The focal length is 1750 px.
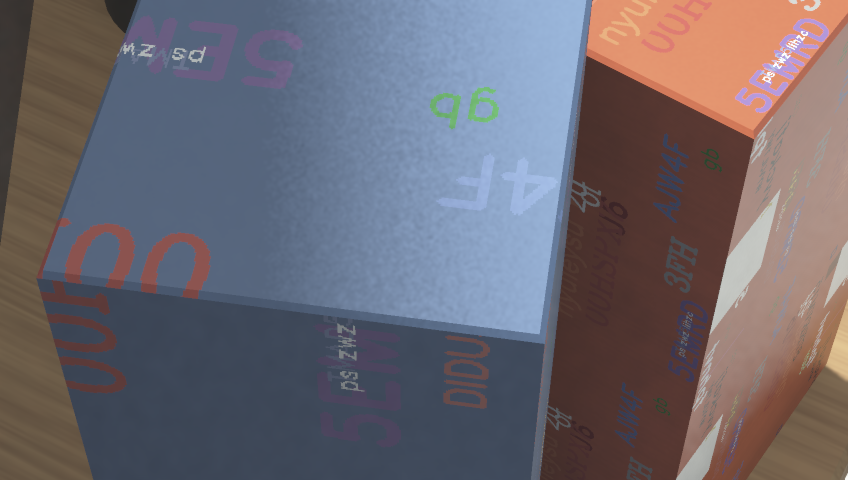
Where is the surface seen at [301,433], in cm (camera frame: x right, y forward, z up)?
(-1.7, 24.9, -2.7)

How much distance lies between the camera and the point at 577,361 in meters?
0.340

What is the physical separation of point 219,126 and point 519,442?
0.060 metres

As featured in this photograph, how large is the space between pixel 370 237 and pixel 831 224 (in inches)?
6.06

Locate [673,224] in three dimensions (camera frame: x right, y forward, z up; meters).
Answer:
(0.042, 0.293, 0.003)

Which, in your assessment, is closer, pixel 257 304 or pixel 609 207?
pixel 257 304

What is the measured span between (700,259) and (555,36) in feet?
0.191

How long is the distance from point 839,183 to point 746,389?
50 mm

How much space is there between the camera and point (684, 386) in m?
0.323

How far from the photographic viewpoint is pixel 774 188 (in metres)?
0.295

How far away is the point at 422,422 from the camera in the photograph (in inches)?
9.52

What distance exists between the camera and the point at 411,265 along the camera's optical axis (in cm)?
22.9

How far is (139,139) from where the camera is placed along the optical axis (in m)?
0.243

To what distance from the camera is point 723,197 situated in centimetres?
28.0

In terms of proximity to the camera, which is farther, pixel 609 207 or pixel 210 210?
pixel 609 207

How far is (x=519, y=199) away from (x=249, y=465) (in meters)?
0.059

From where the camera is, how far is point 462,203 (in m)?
0.236

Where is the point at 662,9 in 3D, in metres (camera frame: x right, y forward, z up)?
(0.038, 0.283, 0.037)

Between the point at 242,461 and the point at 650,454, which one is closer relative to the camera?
the point at 242,461

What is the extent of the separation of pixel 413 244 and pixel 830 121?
0.353 feet

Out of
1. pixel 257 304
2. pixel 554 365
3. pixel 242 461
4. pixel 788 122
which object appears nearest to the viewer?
pixel 257 304

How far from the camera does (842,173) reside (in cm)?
34.1

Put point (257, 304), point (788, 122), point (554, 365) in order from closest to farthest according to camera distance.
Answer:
point (257, 304) < point (788, 122) < point (554, 365)
